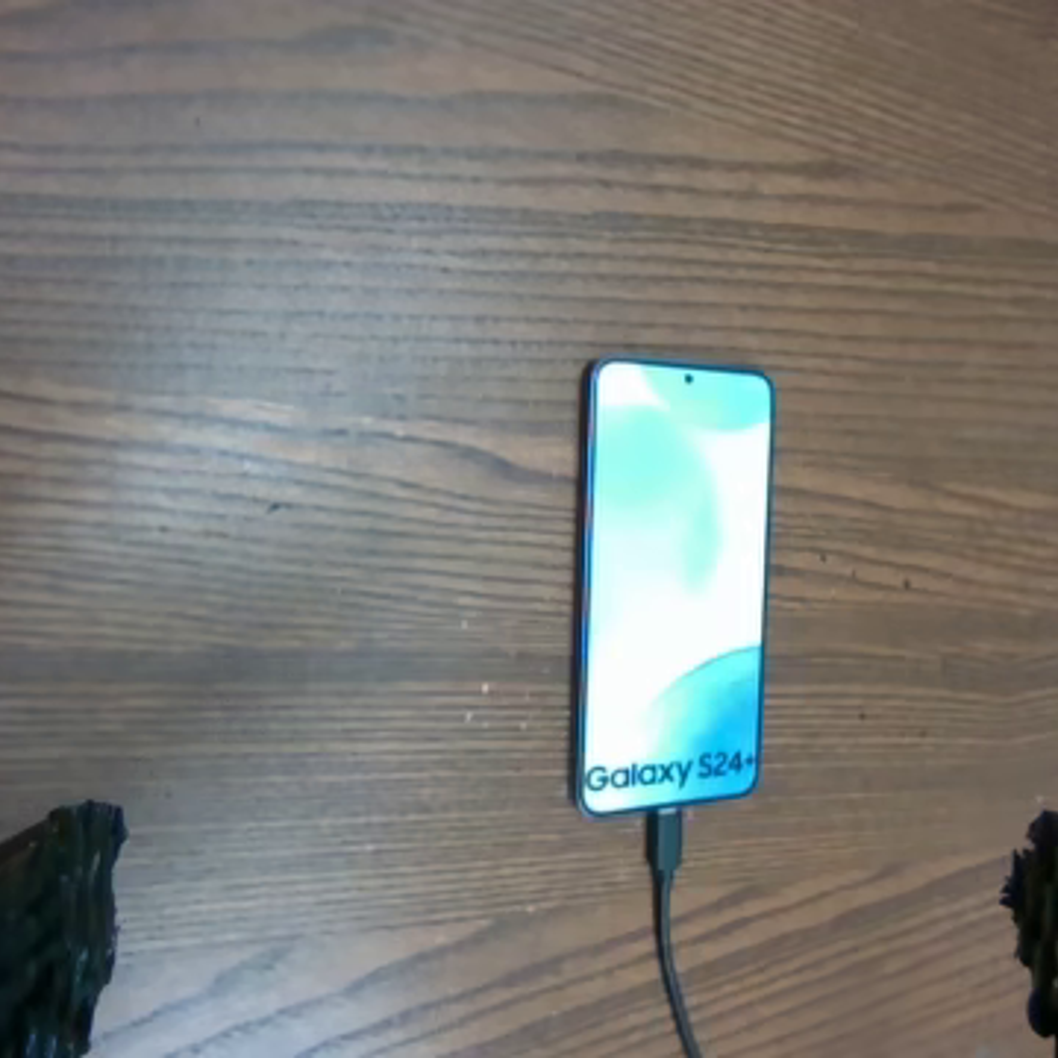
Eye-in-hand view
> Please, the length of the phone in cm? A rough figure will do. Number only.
16
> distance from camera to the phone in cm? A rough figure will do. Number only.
34
